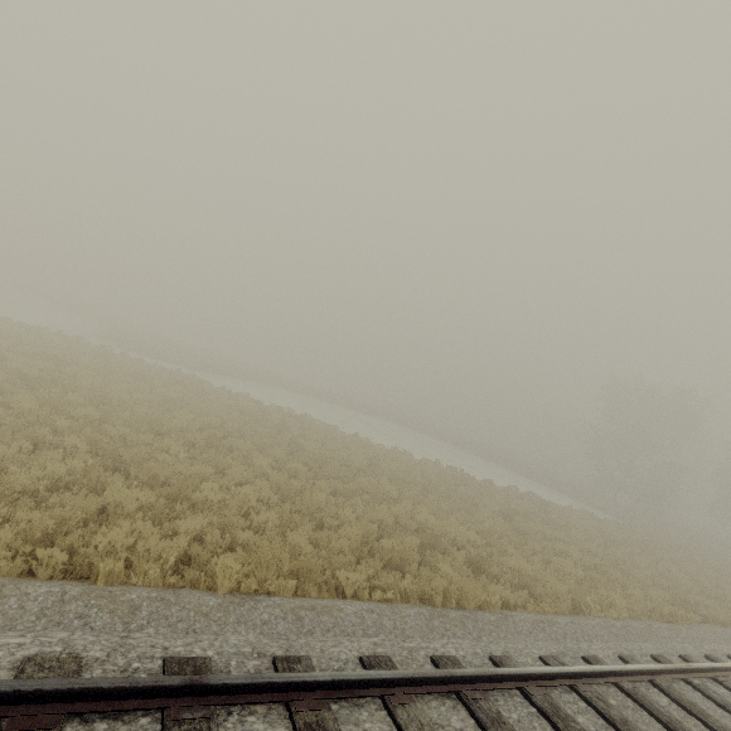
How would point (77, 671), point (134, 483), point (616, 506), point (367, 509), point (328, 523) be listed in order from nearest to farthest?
1. point (77, 671)
2. point (134, 483)
3. point (328, 523)
4. point (367, 509)
5. point (616, 506)

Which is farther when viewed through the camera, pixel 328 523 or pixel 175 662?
pixel 328 523

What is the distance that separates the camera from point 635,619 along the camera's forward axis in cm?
1026

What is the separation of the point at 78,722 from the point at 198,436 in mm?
9832

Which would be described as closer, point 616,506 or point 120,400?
point 120,400

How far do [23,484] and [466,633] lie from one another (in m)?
7.67

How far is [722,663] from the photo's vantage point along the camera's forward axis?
7.77 m

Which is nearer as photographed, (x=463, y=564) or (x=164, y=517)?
(x=164, y=517)

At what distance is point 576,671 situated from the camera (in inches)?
220

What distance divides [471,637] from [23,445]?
909 centimetres

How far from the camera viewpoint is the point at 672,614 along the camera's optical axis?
423 inches

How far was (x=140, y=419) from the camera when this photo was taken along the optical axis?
13.1 m

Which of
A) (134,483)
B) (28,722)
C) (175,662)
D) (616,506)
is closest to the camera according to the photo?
(28,722)

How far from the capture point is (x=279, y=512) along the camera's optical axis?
357 inches

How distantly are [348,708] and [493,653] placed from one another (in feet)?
9.45

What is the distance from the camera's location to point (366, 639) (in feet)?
17.0

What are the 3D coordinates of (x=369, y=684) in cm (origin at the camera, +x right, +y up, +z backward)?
(4, -336, -409)

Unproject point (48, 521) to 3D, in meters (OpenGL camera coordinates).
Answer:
(-4.32, -2.14, -5.35)

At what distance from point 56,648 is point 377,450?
19.2 m

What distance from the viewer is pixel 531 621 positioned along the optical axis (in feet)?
24.7

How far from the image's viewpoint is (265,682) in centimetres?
354

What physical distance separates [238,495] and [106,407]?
618 cm

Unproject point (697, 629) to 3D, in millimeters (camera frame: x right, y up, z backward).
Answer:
(8827, -7072, -10574)
